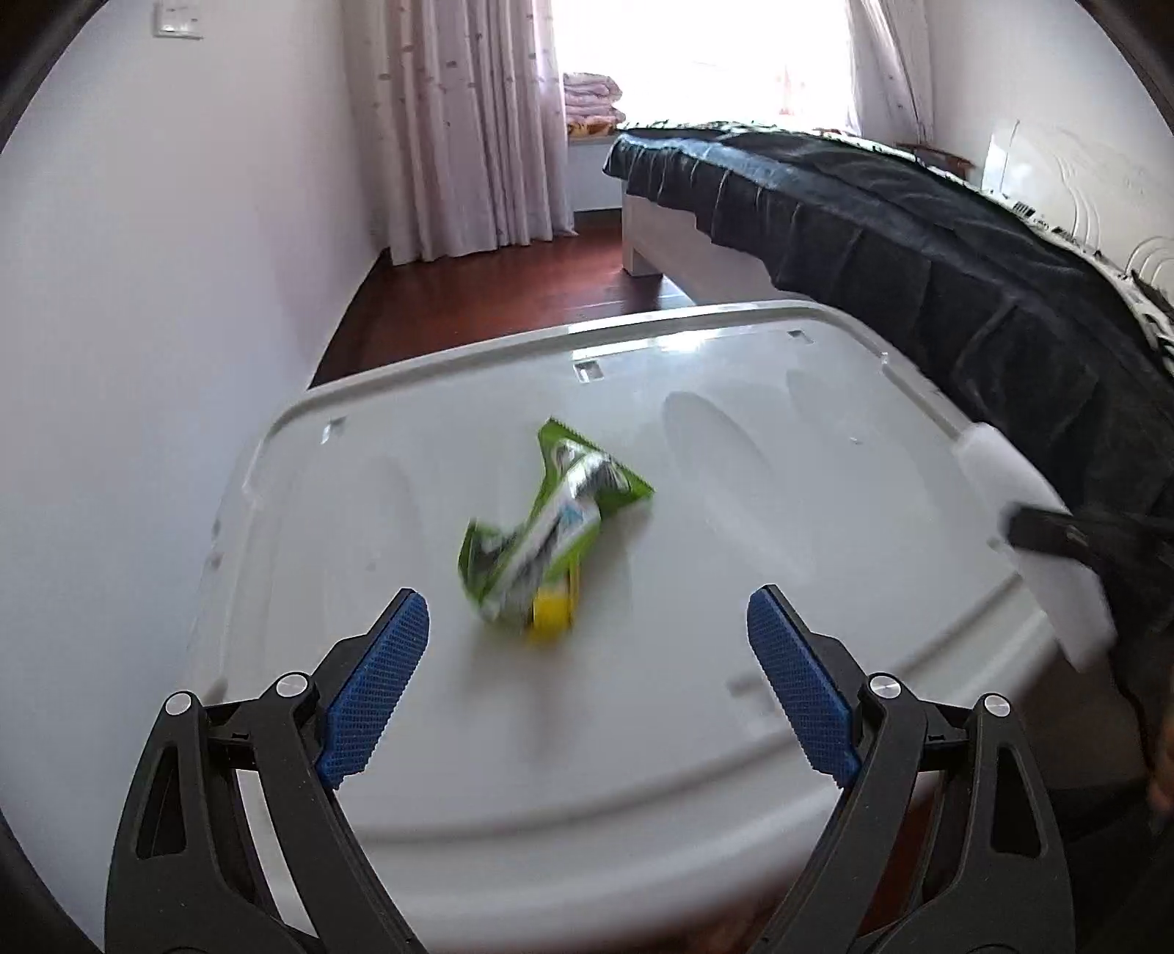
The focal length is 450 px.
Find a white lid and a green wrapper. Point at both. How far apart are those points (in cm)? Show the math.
White lid: pixel (733, 733), depth ≈ 17.4 cm
Green wrapper: pixel (546, 516), depth ≈ 22.2 cm
Difference in the image plane ≈ 13.0 cm
Depth difference = 22.2 - 17.4 = 4.8 cm
Straight-line distance = √(difference in the image plane² + depth difference²) = √(13.0² + 4.8²) = 13.9 cm
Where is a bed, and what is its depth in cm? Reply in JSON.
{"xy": [917, 241], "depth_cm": 35.0}
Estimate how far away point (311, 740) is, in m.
0.056
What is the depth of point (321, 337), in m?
1.024
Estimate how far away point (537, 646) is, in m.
0.214
